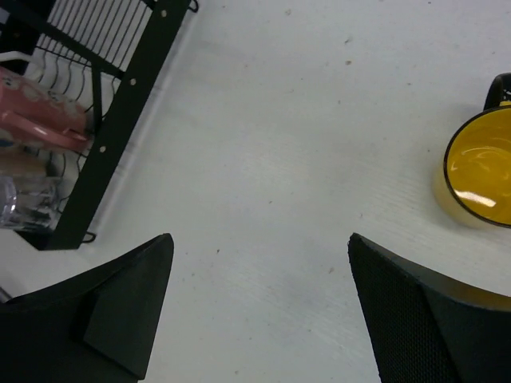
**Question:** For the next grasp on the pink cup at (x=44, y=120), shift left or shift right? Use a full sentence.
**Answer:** To grasp the pink cup at (x=44, y=120), the jaws have to slide left.

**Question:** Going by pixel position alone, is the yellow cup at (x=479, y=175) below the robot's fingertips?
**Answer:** No.

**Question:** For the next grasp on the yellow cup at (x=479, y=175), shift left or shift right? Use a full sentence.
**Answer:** To grasp the yellow cup at (x=479, y=175), the jaws have to slide right.

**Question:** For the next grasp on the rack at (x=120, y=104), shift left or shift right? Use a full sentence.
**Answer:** To grasp the rack at (x=120, y=104), the jaws have to slide left.

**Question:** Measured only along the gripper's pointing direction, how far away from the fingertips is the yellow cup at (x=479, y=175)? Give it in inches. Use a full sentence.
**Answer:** Measured along the approach axis, the fingertips are short of the yellow cup at (x=479, y=175) by 5 in.

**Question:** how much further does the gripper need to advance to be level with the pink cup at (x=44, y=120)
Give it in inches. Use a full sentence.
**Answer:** The pink cup at (x=44, y=120) lies ahead of the gripper tips, along the gripper axis, by 10 in.

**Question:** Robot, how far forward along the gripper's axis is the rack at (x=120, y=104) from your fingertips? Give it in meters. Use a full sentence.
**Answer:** Moving straight along its axis, the tool tip reaches the level of the rack at (x=120, y=104) after 0.26 m.

